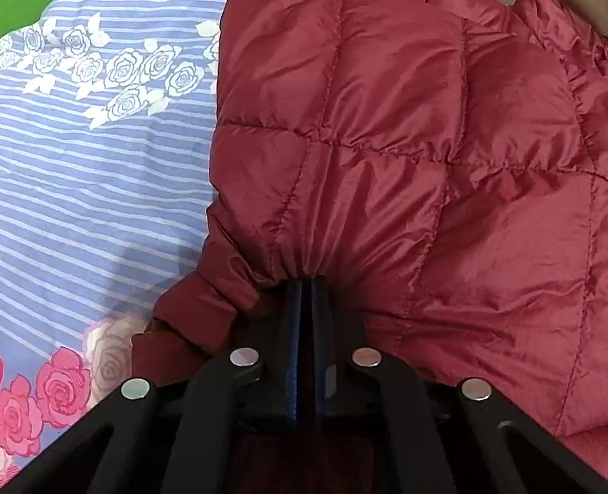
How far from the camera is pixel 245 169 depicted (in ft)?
0.41

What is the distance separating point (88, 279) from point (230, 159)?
73 mm

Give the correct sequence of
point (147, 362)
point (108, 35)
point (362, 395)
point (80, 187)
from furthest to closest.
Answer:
point (108, 35)
point (80, 187)
point (147, 362)
point (362, 395)

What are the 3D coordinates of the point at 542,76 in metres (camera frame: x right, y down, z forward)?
(0.127, -0.085, 0.138)

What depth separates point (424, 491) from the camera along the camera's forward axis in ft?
0.14

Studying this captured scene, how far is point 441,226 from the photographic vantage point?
12.4cm

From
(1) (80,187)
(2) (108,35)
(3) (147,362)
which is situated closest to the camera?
(3) (147,362)

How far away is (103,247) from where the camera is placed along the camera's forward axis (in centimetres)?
12.2

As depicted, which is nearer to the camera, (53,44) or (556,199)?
(556,199)

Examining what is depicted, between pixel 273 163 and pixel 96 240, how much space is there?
7.7cm

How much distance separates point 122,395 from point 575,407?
6.63 inches

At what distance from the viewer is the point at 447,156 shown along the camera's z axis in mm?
129

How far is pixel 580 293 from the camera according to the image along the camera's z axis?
0.12 meters

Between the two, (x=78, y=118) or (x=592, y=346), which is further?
(x=78, y=118)

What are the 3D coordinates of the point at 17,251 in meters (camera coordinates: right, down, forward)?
(-0.124, 0.007, 0.117)

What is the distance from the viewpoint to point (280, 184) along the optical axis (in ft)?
0.41

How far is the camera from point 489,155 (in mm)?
128

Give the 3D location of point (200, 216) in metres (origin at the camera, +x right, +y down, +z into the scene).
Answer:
(-0.039, -0.011, 0.131)

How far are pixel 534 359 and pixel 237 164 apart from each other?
0.453 feet

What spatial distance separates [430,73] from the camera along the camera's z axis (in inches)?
5.38

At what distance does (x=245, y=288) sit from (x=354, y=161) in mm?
59

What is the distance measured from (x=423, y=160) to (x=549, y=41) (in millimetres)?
159

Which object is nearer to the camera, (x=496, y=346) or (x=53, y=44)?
(x=496, y=346)
